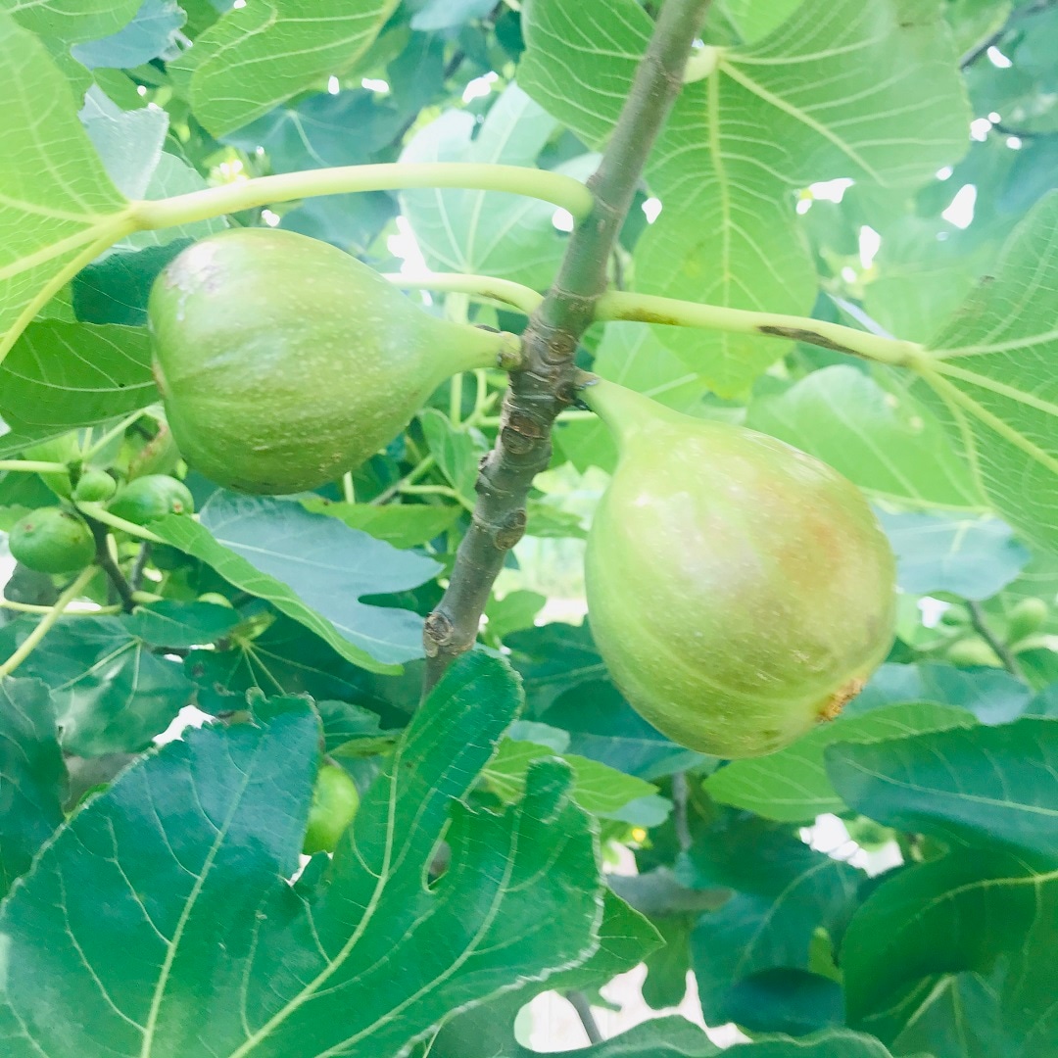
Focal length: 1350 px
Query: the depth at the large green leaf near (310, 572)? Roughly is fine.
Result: 27 cm.
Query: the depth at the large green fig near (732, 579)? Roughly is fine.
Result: 19 cm.
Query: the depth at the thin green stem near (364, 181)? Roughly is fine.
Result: 19 cm.
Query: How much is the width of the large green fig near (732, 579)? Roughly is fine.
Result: 4 cm.
